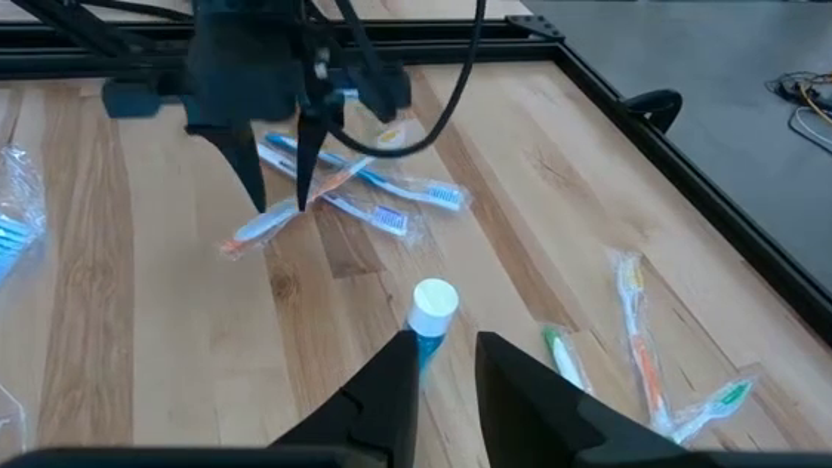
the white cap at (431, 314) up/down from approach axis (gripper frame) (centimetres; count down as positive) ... 5
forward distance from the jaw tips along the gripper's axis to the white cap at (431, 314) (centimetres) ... 11
